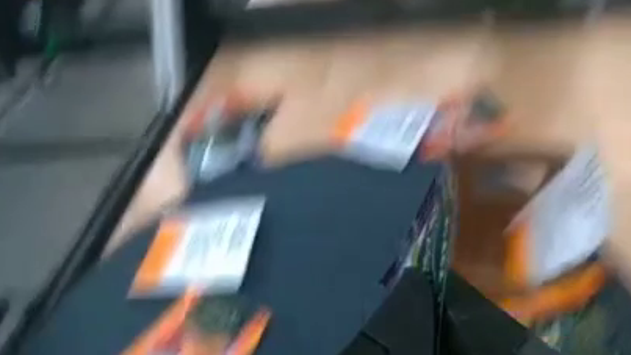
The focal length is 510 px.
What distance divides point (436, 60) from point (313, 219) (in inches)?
8.68

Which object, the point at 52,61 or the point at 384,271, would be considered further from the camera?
the point at 52,61

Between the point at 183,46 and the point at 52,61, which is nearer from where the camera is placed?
the point at 183,46

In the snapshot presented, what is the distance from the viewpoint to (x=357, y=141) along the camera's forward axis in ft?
1.353

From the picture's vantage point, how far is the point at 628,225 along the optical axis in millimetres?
294

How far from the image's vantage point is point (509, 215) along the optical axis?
297 mm

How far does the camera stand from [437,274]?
0.317 feet

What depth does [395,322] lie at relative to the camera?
0.248 ft

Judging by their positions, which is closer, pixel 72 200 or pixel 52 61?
pixel 72 200

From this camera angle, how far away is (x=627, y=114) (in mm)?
368

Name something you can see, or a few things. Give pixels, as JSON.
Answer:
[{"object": "dark tea sachet", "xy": [426, 236]}]

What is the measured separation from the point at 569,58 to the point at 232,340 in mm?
368

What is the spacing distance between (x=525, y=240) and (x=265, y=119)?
26.9 centimetres

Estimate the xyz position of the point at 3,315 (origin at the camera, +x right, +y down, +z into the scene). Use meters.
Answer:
(-0.195, 0.088, 0.343)

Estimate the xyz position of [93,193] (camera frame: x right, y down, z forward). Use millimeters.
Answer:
(-182, 14, 450)

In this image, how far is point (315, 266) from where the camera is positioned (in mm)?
331

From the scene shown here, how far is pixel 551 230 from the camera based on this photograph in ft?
0.824

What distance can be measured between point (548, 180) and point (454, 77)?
8.03 inches
